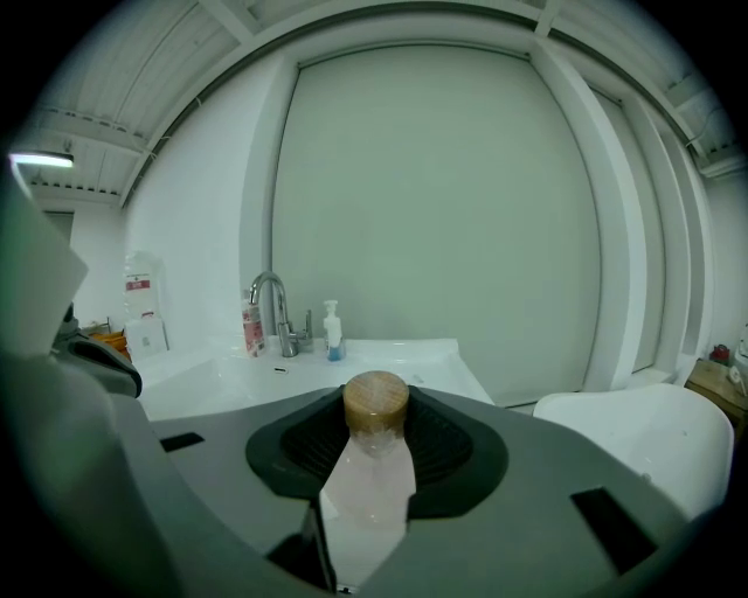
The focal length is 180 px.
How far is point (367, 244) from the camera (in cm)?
64.4
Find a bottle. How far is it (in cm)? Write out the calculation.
Pixel: (333, 331)
Edge pixels: (330, 300), (337, 360)
Size in pixels = sqrt((337 - 330)^2 + (360 - 300)^2) = 60 px
Actual size ≈ 16.7 cm
Distance = focal length * actual size / size in pixels = 180 * 16.7 / 60 = 50.1 cm
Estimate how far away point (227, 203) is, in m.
0.567
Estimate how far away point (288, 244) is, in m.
0.704
